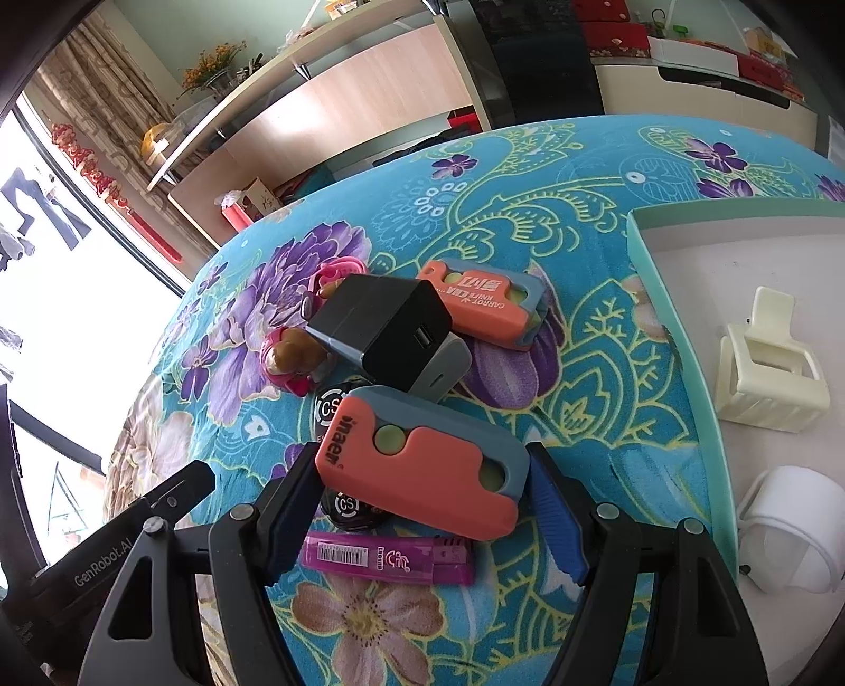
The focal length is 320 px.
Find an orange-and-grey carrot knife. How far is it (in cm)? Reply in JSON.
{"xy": [422, 464], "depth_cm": 9.9}
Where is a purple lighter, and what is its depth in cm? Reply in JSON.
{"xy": [388, 562], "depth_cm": 10.9}
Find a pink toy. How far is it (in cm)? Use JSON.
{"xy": [288, 361], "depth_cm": 15.7}
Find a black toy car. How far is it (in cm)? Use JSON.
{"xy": [346, 506], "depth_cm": 12.2}
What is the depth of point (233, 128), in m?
1.183
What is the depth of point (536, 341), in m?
0.149
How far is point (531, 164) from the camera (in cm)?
21.2
